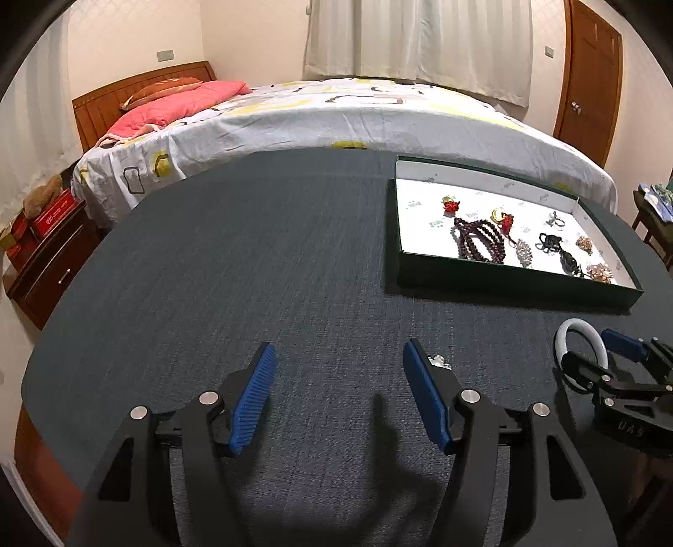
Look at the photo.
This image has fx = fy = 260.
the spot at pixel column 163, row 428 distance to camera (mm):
60
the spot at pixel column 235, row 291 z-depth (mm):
208
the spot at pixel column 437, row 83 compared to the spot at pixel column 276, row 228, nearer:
spot at pixel column 276, row 228
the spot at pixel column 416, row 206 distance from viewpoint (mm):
285
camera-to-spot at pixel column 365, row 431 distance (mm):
130
